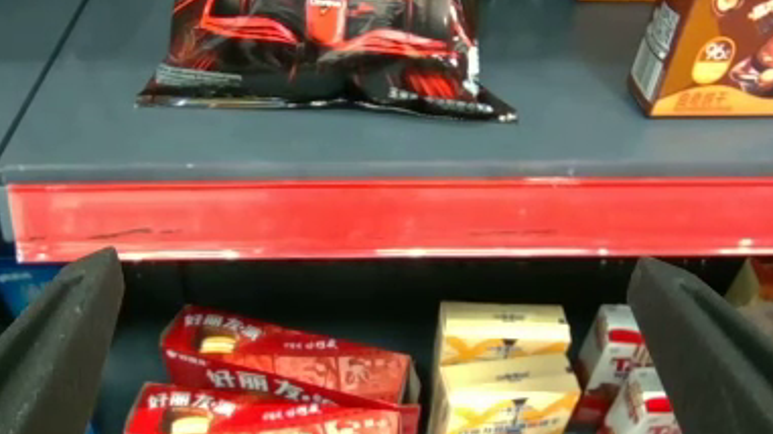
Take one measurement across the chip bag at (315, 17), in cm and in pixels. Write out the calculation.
Actual size ≈ 16.8 cm
Endpoints: (173, 11), (477, 24)
Apparent size = sqrt((477 - 173)^2 + (24 - 11)^2) = 304 px
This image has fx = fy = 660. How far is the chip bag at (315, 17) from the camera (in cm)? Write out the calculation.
Depth = focal length * actual size / apparent size = 660 * 16.8 / 304 = 36.5 cm
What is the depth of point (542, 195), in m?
0.369
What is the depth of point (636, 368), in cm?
70.4
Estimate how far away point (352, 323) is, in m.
0.776
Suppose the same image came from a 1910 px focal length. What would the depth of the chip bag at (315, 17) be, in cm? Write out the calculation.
Depth = focal length * actual size / apparent size = 1910 * 16.8 / 304 = 105.6 cm
